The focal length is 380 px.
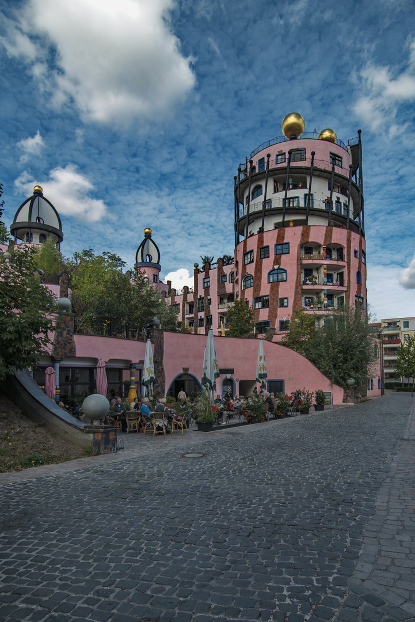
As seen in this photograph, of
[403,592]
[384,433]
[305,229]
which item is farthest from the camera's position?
[305,229]

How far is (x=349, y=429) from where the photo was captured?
50.1 ft

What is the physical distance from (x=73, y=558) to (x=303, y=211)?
46.9 m

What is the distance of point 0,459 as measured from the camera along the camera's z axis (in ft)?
29.8

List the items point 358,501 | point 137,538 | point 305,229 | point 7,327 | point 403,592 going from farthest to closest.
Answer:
1. point 305,229
2. point 7,327
3. point 358,501
4. point 137,538
5. point 403,592

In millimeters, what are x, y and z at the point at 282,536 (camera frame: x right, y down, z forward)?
(982, 2934, 4980)

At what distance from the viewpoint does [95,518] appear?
557 centimetres

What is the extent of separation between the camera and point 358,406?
2897 centimetres

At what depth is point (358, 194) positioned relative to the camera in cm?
5119

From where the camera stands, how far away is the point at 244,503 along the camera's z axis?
6.27 meters

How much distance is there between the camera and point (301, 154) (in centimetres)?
4734

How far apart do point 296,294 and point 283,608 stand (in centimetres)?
4072

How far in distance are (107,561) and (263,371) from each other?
17384 mm

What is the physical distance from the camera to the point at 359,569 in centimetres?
414

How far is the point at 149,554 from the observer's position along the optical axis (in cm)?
447

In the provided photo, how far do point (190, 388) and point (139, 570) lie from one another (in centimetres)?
2067

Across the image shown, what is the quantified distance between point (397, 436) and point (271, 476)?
7.62m

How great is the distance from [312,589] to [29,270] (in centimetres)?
1163

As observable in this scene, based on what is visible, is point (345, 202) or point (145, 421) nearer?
point (145, 421)

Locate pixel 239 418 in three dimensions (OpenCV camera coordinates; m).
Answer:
(1.49, 4.98, 17.73)

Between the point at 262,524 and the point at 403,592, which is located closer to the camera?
the point at 403,592

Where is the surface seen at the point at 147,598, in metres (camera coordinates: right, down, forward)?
(-0.56, 2.70, 3.60)

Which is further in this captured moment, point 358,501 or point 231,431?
point 231,431
